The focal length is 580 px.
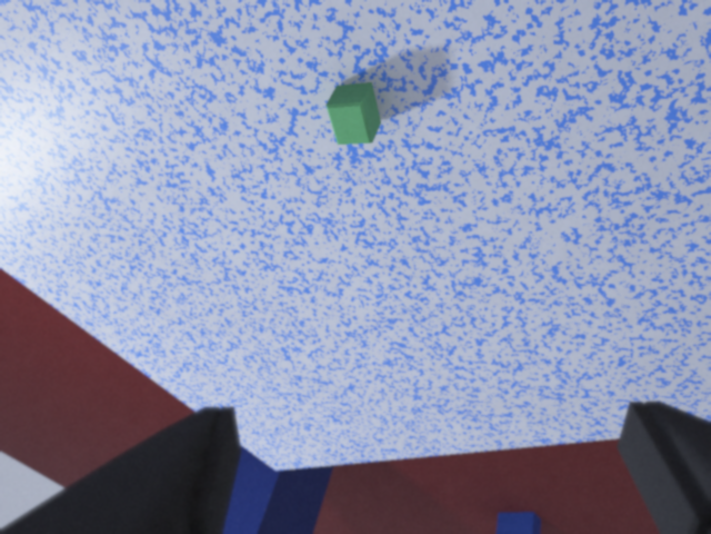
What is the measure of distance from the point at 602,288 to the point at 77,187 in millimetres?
366

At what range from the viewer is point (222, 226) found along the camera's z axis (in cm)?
41.1

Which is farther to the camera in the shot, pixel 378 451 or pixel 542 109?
pixel 378 451

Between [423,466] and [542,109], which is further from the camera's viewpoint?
[423,466]

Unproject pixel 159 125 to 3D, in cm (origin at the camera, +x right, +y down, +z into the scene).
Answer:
(-12.0, -8.7, 35.8)

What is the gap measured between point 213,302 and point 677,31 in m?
0.37

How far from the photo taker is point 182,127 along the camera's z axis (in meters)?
0.35

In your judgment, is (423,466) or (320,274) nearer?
(320,274)

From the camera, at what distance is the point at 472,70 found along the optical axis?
0.919 ft

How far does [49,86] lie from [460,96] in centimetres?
25.1

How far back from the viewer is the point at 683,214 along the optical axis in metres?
0.31

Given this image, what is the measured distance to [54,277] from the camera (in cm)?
52.2

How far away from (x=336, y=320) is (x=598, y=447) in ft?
6.22

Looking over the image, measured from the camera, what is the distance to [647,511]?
226.9cm

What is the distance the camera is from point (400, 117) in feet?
1.01

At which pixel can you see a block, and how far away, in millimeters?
[353, 114], 290 millimeters

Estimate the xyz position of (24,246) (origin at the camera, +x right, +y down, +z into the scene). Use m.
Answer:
(-0.282, -0.018, 0.498)

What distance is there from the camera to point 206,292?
475 millimetres
